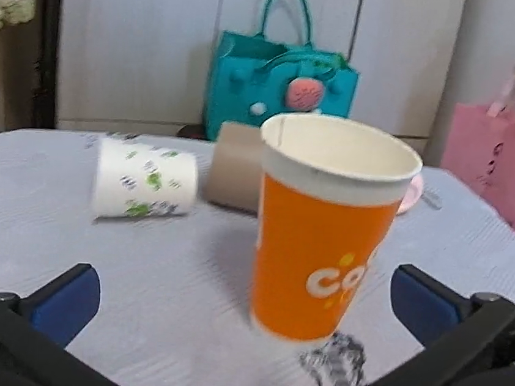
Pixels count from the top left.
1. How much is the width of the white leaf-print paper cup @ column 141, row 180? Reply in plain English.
Roughly 57 mm.
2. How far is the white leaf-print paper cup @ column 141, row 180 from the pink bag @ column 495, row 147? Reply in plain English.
Around 929 mm.
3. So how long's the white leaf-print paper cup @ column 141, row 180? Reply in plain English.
Approximately 84 mm.
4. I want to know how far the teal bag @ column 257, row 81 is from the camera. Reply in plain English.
Looks like 876 mm.
